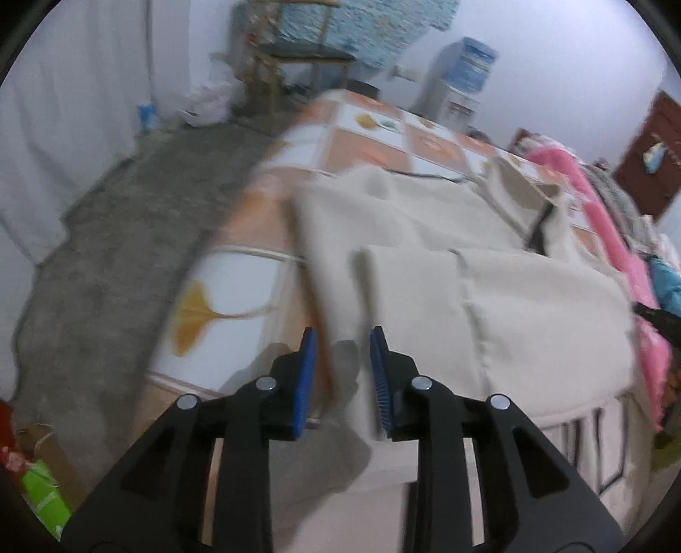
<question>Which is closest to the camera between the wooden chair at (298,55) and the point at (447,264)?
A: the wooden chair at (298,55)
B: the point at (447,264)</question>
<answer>B</answer>
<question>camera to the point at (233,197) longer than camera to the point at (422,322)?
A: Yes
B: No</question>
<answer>A</answer>
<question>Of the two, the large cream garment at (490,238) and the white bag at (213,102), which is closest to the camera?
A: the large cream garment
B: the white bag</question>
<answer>A</answer>
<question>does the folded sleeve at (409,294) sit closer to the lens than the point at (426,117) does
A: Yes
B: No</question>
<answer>A</answer>
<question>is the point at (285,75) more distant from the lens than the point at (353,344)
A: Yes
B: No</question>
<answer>A</answer>
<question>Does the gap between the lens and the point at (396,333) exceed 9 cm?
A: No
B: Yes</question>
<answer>B</answer>
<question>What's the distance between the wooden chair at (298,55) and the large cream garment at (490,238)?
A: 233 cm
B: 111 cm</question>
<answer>B</answer>
